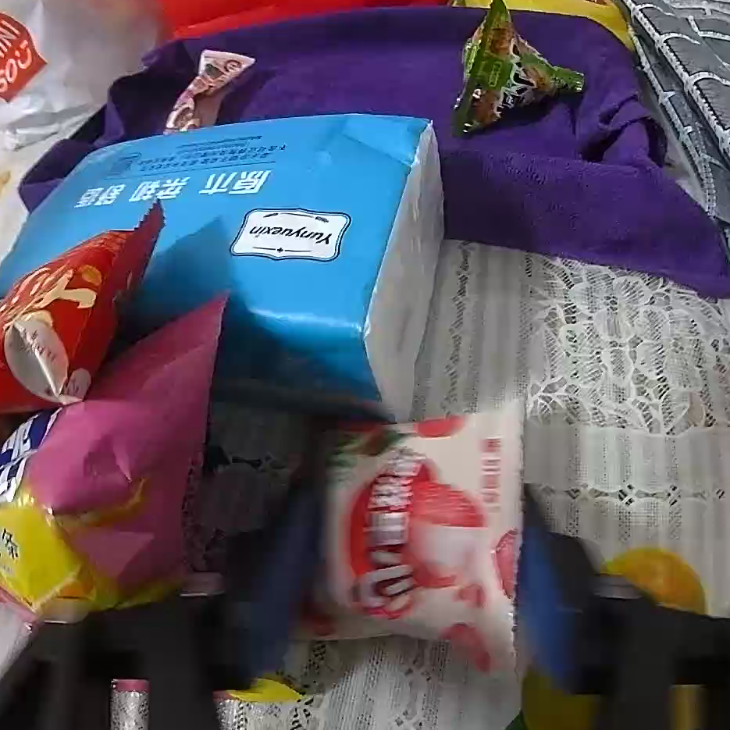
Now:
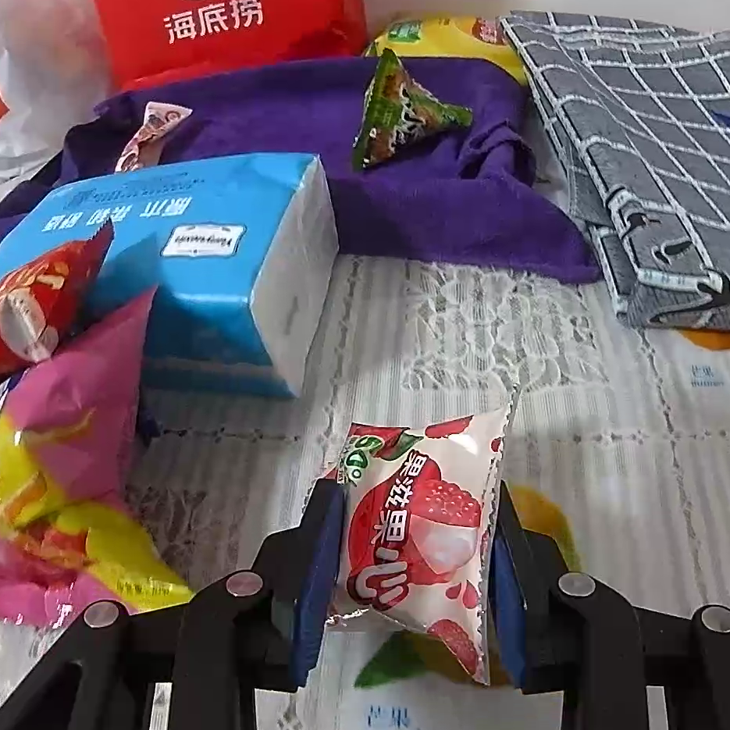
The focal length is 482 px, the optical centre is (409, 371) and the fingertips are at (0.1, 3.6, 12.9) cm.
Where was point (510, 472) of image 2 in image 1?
[651, 534]
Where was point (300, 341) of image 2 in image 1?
[410, 357]
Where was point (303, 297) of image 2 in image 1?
[415, 302]
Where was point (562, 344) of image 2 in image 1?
[705, 374]
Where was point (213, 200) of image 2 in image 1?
[300, 176]
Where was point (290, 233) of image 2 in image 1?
[406, 226]
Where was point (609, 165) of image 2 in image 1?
out of view
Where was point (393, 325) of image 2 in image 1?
[516, 336]
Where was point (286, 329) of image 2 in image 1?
[397, 348]
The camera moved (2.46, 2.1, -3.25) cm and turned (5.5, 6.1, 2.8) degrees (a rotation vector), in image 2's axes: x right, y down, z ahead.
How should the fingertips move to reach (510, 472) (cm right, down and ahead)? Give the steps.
Same point in image 1: (651, 534)
Lens distortion: too large to triangulate
Estimated depth: about 15.1 cm
Right of the camera: about 3.3 cm
Down from the camera: about 3.3 cm
Offset = (right, down, depth) - fingertips = (3.3, 3.3, 15.1) - (0.1, 3.6, 12.9) = (3.2, -0.3, 2.2) cm
If I closed now, would that point be between the fingertips? no
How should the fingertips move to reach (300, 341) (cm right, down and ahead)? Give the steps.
Same point in image 1: (410, 357)
Lens distortion: small
Corrected for the turn = (410, 357) rotated by (-5.5, -6.1, -2.8) degrees = (359, 405)
Shift in y = 405 - 341 = 64 px
Pixels from centre = 405 - 371 = 34 px
Depth = (focal length * move down - pixels from centre * move ahead) / shift = (482 * 2.1 - 34 * (-3.25)) / 64 = (1012.2 - (-110.5)) / 64 = 1122.7 / 64 = 17.5 cm
Right of the camera = (x - centre x) * depth / focal length = (300 - 409) * 17.5 / 482 = -4.0 cm
Down from the camera = (y - centre y) * depth / focal length = (341 - 371) * 17.5 / 482 = -1.1 cm
Offset = (right, down, depth) - fingertips = (-4.0, -1.1, 17.5) - (0.1, 3.6, 12.9) = (-4.1, -4.7, 4.6) cm
If I closed now, would that point be between the fingertips? no
